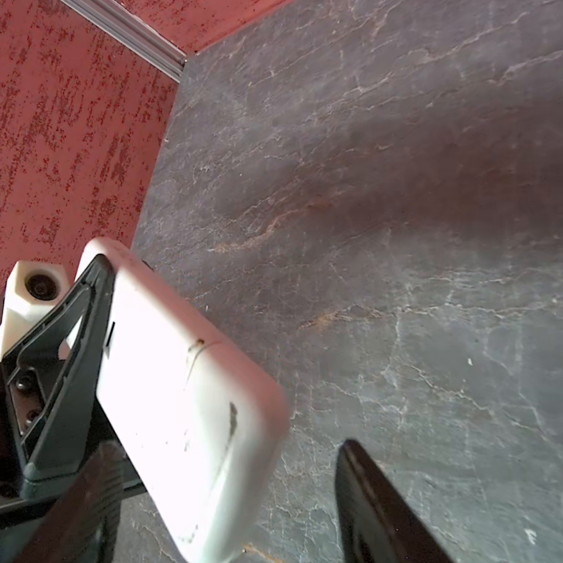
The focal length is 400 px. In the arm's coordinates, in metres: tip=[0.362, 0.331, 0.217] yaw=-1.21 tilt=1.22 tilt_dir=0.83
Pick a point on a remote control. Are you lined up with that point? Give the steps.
Remote control: pixel (184, 414)
Going straight down, the gripper lands at: (259, 465)
Offset right in the image ≈ -0.026 m
Offset up in the image ≈ 0.014 m
Image right, in the arm's axes = (cos(yaw), sin(yaw)) = (cos(-1.21), sin(-1.21)) = (0.353, -0.936)
Image up, in the arm's axes = (-sin(yaw), cos(yaw)) = (0.936, 0.353)
Move = offset right × image right + offset up × image up = -0.026 × (0.353, -0.936) + 0.014 × (0.936, 0.353) = (0.004, 0.029) m
Goal = tip + move = (0.362, 0.331) + (0.004, 0.029) = (0.366, 0.360) m
Distance to move = √(0.004² + 0.029²) = 0.029 m
Lined up (within 0.02 m)? 0.029 ≥ 0.02, so no
